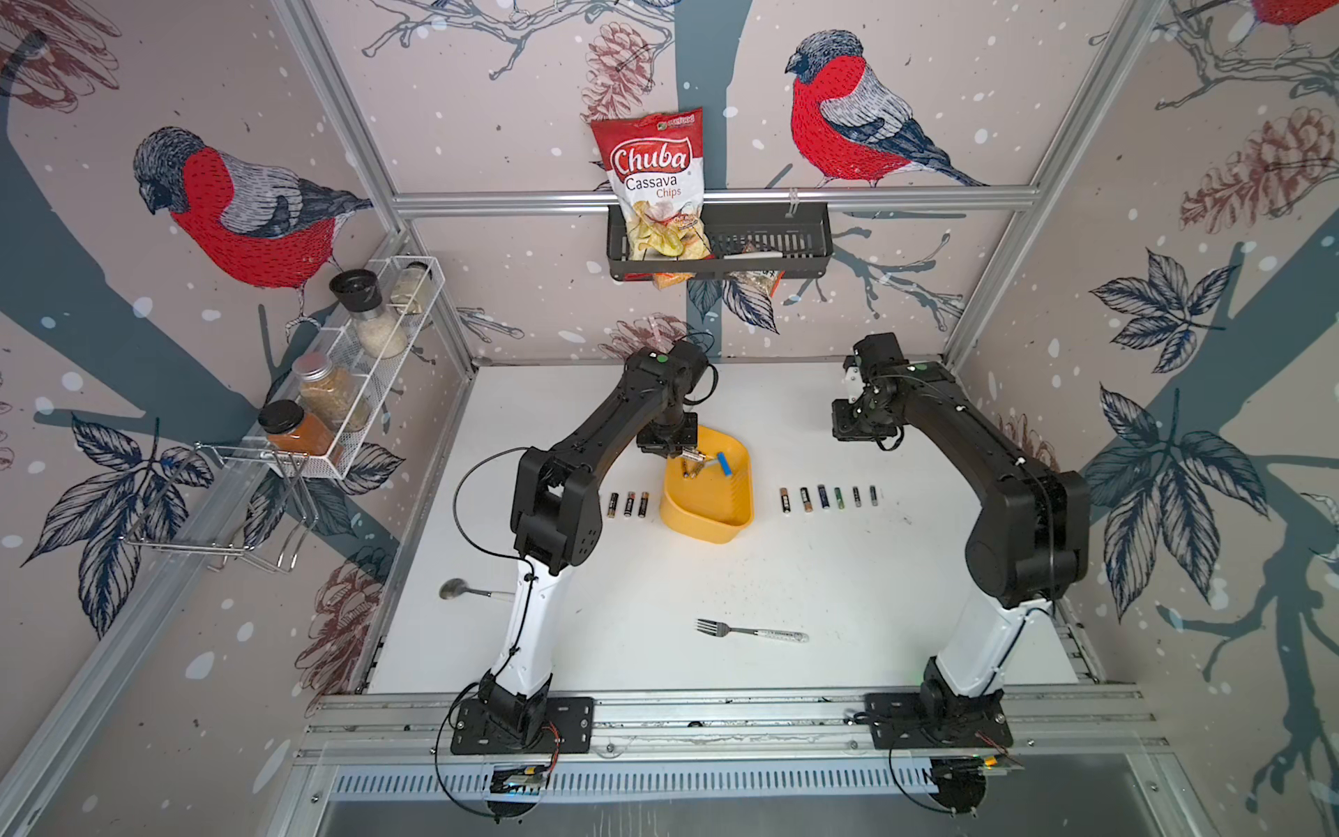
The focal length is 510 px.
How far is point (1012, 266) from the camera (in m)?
1.04
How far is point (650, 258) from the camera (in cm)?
88.7
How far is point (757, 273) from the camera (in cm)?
90.9
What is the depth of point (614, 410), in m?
0.63
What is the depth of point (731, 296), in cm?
117.6
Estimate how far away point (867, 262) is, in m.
1.11
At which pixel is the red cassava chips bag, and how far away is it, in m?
(662, 198), 0.860 m
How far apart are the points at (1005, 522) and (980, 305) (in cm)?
79.8
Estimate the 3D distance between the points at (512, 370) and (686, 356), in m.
0.63
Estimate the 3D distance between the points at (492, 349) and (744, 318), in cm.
62.3
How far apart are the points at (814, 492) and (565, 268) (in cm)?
70.3
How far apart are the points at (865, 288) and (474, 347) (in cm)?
94.7
